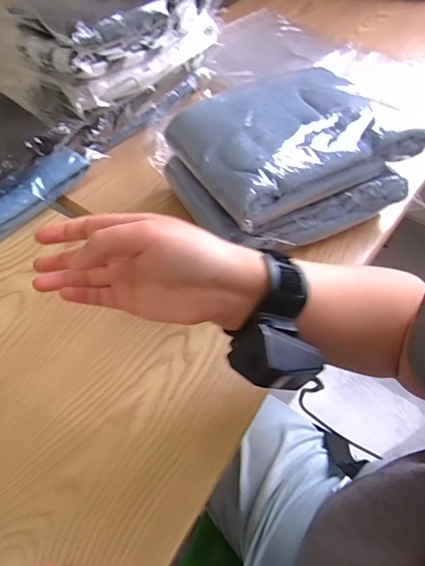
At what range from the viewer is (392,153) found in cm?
46.3

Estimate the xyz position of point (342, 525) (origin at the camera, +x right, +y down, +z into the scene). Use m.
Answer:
(0.080, 0.153, 0.259)

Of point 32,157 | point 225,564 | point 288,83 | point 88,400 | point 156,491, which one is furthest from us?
point 225,564

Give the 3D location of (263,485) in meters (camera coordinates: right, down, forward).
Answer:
(0.062, 0.261, 0.516)

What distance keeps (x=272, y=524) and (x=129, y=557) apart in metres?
0.227

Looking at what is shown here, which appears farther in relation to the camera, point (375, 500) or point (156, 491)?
point (156, 491)

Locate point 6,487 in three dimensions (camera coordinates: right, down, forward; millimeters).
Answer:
(-172, 171, 308)

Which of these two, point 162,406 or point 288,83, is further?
point 288,83

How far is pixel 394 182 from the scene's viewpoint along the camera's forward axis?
49.1 centimetres

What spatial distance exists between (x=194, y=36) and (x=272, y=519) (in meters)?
0.643

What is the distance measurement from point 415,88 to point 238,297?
751 mm

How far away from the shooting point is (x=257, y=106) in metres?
0.447

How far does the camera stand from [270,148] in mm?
404

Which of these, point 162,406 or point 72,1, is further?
point 72,1

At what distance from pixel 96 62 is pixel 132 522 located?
1.589 feet

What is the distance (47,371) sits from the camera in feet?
1.226

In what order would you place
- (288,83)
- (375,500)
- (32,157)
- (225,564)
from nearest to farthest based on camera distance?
(375,500), (32,157), (288,83), (225,564)

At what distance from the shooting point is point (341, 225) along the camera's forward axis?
0.480 meters

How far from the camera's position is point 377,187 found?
0.483m

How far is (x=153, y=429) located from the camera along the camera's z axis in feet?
1.163

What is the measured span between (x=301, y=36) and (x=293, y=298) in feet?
2.505

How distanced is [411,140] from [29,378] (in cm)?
47.6

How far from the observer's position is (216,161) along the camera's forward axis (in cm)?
40.8
